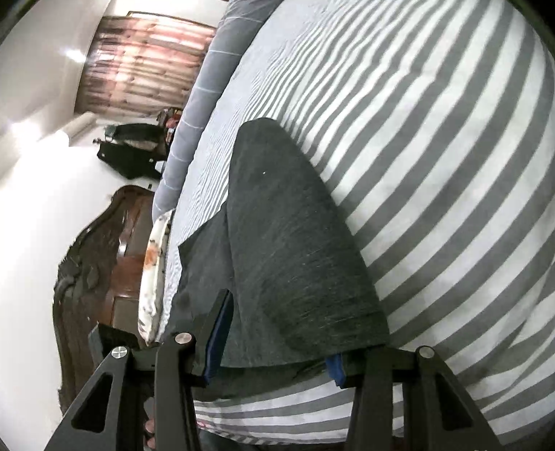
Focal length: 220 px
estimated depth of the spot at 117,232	146 cm
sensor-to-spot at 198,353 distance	7 cm
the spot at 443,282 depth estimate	6 cm
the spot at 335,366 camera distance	6 cm
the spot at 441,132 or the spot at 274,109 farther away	the spot at 274,109
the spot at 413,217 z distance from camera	8 cm
